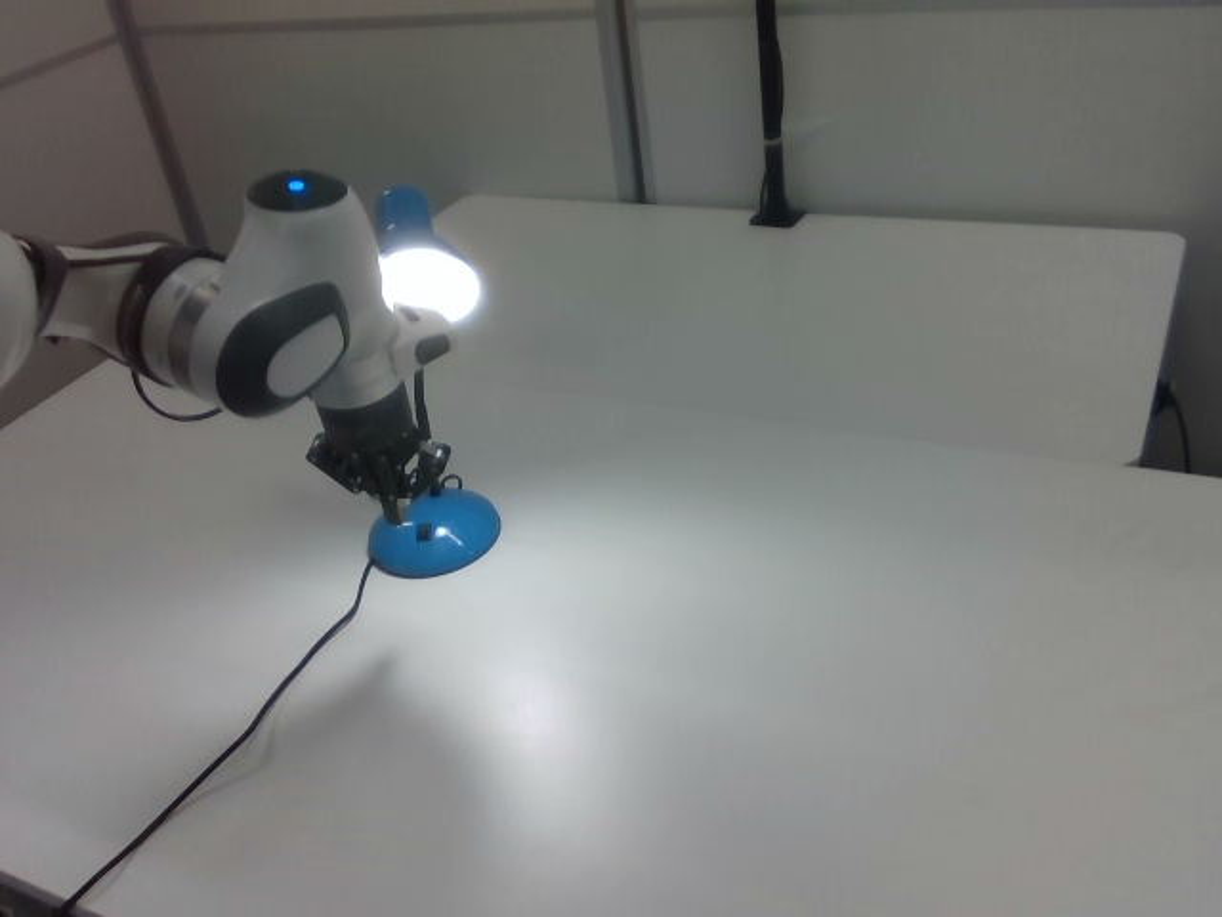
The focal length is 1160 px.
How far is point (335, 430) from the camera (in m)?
0.95
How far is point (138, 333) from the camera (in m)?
0.81
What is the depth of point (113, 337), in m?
0.82
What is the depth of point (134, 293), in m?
0.81
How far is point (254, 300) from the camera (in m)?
0.79
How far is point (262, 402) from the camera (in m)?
0.81
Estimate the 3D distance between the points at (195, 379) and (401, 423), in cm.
20.8
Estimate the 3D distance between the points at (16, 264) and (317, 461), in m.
0.42
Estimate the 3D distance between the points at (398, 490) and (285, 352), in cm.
26.2
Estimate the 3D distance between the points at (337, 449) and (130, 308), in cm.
24.2
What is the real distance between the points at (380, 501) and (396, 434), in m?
0.11
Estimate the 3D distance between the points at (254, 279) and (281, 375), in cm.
6.7
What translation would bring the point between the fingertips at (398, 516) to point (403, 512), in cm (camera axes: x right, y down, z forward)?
0.8, -0.4, -1.7
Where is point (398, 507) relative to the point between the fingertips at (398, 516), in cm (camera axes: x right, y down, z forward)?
0.4, -1.0, -2.3
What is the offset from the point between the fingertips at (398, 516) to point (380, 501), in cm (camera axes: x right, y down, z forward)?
-1.1, -1.5, -2.3
